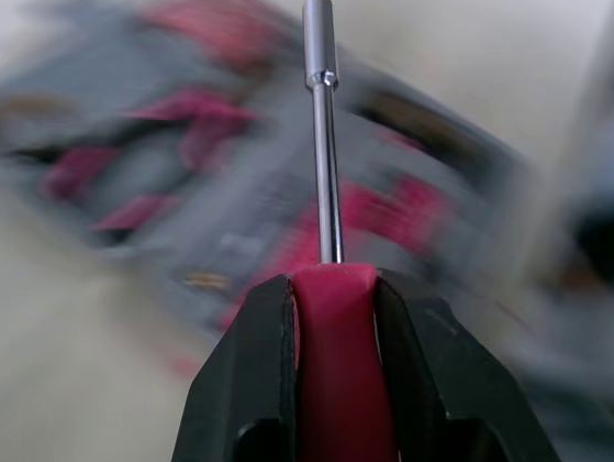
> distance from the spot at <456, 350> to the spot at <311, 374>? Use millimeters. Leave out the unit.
28
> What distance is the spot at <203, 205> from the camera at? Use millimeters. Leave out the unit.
196
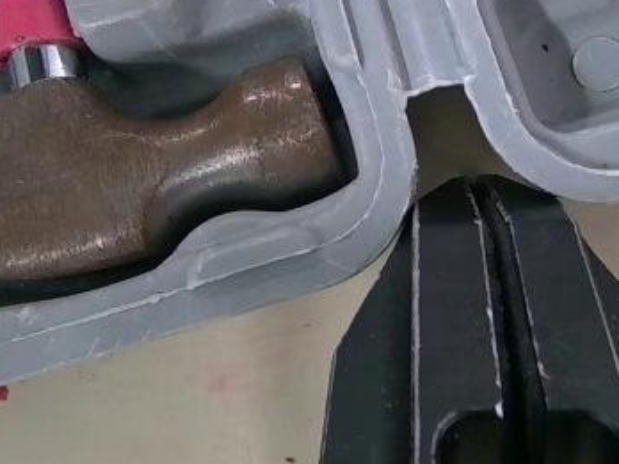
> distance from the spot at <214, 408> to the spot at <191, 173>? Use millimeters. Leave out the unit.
38
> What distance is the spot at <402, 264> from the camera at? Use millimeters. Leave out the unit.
80
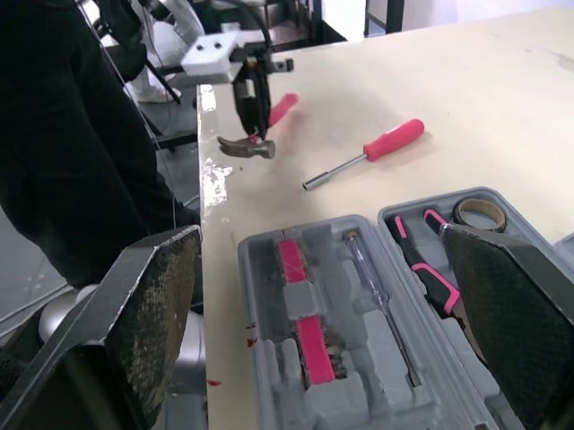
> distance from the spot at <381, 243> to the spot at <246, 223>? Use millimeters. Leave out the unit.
134
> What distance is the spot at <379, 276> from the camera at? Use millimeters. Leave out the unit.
279
